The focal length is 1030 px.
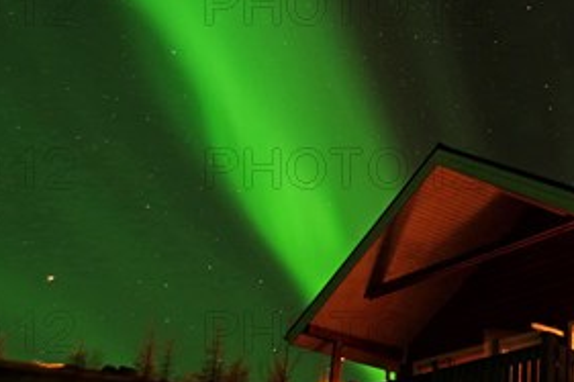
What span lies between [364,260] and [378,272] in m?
0.55

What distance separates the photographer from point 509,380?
10.7 m

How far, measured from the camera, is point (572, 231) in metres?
15.7

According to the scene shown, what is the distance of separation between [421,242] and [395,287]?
3.14 ft

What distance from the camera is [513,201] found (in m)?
16.3

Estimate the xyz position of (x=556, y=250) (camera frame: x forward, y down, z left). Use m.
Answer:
(16.02, 0.94, -4.29)

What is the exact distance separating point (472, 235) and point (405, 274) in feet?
4.61

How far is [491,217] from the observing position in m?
16.7

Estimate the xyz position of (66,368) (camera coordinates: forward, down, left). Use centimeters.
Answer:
(7914, 1337, 1640)

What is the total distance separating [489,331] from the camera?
56.5 ft

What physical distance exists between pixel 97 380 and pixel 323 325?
51.6m

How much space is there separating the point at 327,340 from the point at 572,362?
29.6ft

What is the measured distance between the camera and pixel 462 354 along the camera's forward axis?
17994 millimetres

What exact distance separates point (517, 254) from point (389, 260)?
2240 mm

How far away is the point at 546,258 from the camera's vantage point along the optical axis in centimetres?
1621

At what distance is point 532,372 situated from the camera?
10.4 meters

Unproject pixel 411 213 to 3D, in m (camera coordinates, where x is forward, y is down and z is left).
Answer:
(16.59, 0.37, -2.02)

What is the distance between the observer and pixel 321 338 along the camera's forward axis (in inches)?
753
